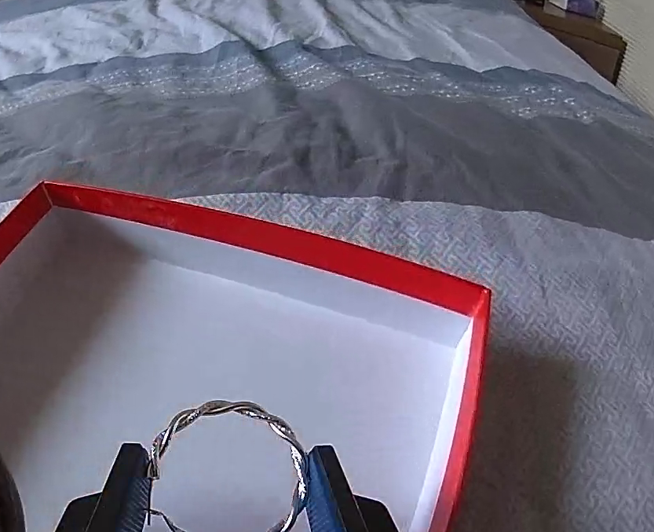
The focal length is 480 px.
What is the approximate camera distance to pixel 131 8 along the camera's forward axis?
609 mm

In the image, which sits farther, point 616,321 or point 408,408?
point 616,321

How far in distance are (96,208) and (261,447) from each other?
12.9 centimetres

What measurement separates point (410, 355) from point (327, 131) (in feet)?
0.565

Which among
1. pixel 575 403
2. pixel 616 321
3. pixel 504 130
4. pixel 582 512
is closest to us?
pixel 582 512

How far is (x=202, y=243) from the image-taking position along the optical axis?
7.87 inches

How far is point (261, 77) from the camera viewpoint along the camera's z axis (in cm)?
37.8

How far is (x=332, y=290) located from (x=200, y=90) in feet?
0.806

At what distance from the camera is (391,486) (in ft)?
0.511

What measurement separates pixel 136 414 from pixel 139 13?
24.12 inches

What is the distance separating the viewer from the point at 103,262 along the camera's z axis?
215 millimetres

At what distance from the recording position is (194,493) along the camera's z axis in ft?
0.487

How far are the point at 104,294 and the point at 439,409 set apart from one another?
0.501ft

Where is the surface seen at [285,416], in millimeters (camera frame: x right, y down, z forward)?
(-14, 55, 171)

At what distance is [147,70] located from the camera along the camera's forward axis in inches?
16.00

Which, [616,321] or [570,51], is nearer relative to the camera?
[616,321]

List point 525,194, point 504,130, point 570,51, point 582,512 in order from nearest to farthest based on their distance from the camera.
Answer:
point 582,512
point 525,194
point 504,130
point 570,51

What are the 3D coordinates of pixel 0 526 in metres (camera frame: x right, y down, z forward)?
(-0.085, 0.069, 0.094)

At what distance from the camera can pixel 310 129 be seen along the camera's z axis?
309mm

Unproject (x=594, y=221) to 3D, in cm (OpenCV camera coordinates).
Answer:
(16.7, -3.2, 26.8)

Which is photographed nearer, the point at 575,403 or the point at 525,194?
the point at 575,403

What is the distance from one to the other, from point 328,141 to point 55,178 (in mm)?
174

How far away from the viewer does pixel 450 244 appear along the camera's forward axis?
9.23 inches
